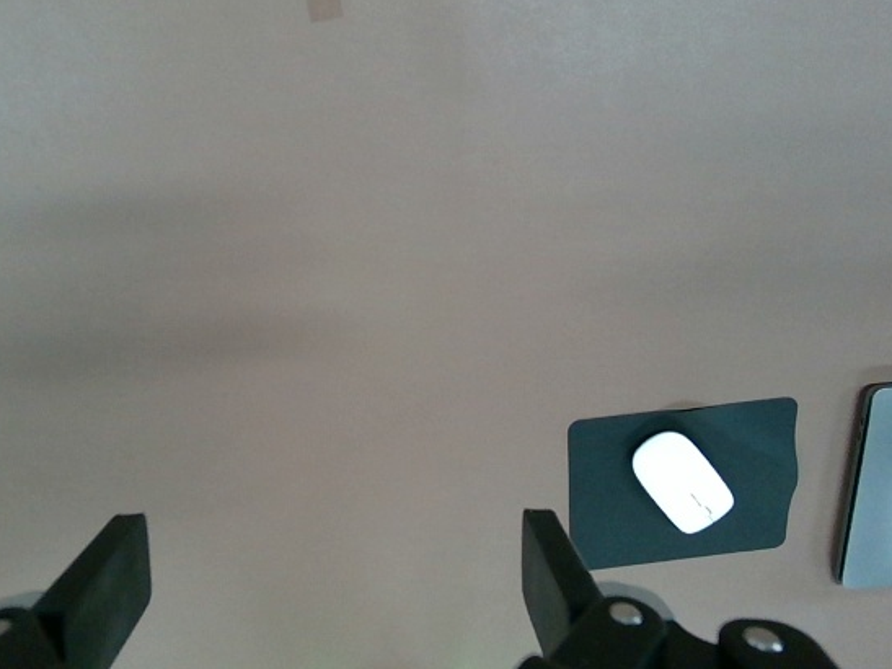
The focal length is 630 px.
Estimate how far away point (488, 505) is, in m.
0.567
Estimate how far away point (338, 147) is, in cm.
47.0
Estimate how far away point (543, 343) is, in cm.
52.3
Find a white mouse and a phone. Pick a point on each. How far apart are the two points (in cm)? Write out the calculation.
White mouse: pixel (675, 474), depth ≈ 54.5 cm
Phone: pixel (868, 531), depth ≈ 58.7 cm
Offset in the image plane ≈ 21.1 cm
Depth offset = 58.7 - 54.5 = 4.2 cm
Straight-line distance = √(offset in the image plane² + depth offset²) = √(21.1² + 4.2²) = 21.5 cm
